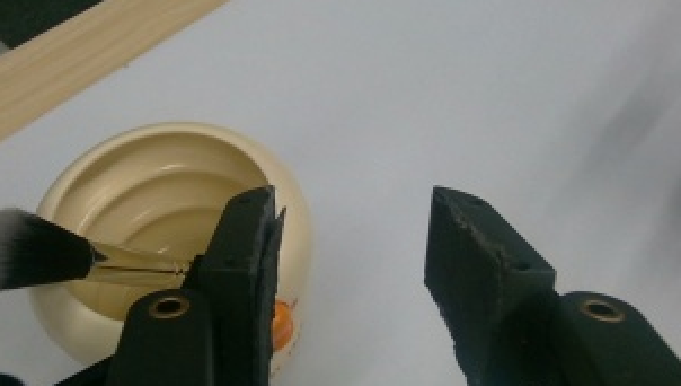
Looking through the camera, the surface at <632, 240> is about 30.4 cm away.
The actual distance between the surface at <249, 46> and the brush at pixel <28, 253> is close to 26.2 cm.
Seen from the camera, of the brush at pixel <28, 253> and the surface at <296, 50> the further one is the surface at <296, 50>.
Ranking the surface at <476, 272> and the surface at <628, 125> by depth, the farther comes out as the surface at <628, 125>.
